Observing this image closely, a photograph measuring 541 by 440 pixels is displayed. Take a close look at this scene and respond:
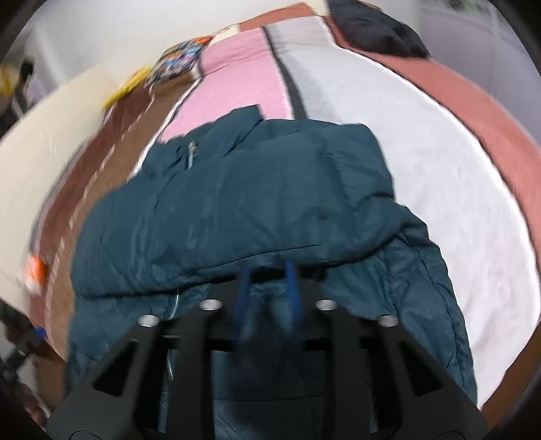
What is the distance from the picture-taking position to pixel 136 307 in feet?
0.599

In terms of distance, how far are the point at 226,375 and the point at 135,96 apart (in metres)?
1.390

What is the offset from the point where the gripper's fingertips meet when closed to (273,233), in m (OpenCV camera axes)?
(0.002, -0.024, 0.036)

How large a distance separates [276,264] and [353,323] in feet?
0.311

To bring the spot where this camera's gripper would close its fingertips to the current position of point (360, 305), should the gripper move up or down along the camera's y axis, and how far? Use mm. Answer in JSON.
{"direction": "down", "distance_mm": 29}

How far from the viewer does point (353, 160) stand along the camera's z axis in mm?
187

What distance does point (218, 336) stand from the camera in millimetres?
64

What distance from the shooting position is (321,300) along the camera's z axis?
8.1 centimetres

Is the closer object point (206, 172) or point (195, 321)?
point (195, 321)

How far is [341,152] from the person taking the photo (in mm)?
198

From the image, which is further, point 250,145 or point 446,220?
point 250,145

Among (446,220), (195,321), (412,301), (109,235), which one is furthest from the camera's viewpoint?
(109,235)

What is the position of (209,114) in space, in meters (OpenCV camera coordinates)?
(-0.157, -0.271, 0.477)

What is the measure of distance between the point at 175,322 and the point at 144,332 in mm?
14

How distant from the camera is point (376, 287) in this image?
5.53 inches

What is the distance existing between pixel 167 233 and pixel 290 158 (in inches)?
5.96

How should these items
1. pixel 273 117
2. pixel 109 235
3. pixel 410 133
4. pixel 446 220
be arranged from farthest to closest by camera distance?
pixel 273 117, pixel 410 133, pixel 109 235, pixel 446 220

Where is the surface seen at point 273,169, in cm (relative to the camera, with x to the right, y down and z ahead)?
(0.4, -4.8, 20.1)

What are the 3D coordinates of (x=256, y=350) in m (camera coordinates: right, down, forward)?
(-0.010, 0.099, 0.131)

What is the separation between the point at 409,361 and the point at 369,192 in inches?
5.65

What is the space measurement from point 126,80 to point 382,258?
1.610m

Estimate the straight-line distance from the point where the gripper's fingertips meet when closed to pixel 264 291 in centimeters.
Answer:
3.9

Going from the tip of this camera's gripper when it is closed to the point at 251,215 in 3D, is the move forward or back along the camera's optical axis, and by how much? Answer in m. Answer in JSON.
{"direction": "forward", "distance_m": 0.051}

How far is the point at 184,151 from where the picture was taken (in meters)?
0.303

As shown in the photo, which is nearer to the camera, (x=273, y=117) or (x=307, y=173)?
(x=307, y=173)

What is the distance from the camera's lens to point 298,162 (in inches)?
7.83

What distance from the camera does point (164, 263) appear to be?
7.31 inches
